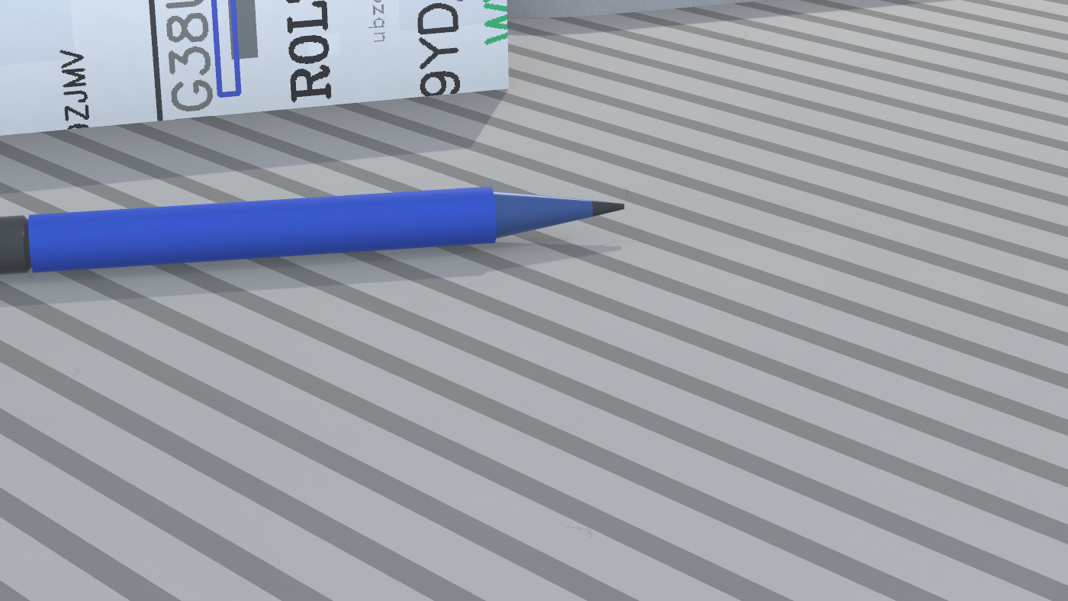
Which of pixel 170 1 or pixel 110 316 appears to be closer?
pixel 110 316

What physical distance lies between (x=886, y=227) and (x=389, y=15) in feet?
0.444

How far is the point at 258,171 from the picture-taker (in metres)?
0.490

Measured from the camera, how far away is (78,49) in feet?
1.696

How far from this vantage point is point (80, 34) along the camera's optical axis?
1.693 feet

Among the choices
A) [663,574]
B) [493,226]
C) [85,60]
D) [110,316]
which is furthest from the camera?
[85,60]

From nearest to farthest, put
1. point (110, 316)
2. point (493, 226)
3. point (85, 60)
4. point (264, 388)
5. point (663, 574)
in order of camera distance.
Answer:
point (663, 574) < point (264, 388) < point (110, 316) < point (493, 226) < point (85, 60)

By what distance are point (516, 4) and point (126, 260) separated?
200mm

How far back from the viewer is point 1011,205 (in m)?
0.460

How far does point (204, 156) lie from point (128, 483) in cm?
16.2

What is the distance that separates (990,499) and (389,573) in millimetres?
83

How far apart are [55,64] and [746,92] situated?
5.78 inches

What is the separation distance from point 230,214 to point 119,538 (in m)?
0.113

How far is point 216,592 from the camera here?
31.5 centimetres

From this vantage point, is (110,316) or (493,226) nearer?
(110,316)

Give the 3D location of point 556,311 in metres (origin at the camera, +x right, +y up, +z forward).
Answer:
(0.004, -0.002, 0.411)

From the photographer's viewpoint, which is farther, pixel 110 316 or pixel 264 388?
pixel 110 316

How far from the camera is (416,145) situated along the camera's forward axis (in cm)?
50.5

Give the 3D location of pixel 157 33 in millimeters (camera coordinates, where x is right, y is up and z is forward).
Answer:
(-79, 56, 520)

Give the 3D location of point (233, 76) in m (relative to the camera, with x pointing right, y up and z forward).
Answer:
(-0.064, 0.047, 0.528)

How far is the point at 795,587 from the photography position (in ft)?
1.027

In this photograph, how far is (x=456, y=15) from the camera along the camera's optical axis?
0.537 meters

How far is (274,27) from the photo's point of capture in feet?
1.729
